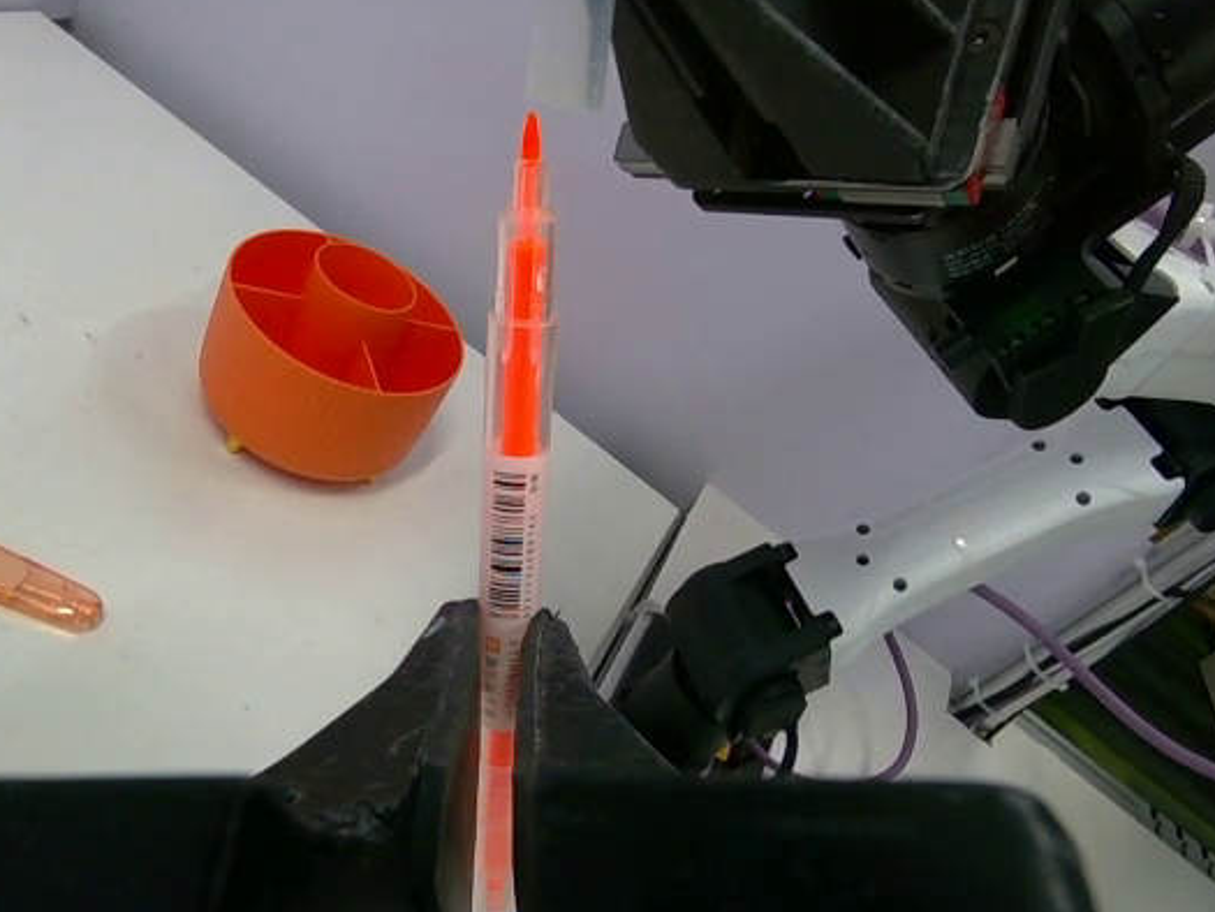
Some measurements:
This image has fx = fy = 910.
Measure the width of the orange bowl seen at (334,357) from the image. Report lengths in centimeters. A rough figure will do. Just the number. 14
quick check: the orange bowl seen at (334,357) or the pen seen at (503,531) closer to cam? pen
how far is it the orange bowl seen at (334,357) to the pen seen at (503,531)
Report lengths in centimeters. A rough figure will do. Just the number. 43
